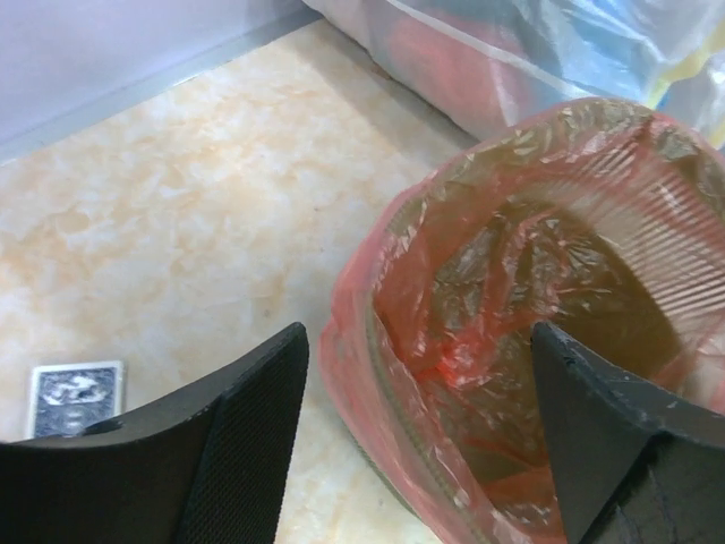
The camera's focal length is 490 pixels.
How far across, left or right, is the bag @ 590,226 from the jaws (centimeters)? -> Around 12.0 centimeters right.
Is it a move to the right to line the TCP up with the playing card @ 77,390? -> nope
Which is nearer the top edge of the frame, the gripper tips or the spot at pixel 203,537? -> The gripper tips are nearer the top of the frame than the spot at pixel 203,537.
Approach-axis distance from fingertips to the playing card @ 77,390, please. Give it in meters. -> Approximately 0.102 meters.
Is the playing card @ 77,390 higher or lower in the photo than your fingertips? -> The playing card @ 77,390 is lower in the photo.
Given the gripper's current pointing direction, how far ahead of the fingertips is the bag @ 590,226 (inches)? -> 6.6 inches.
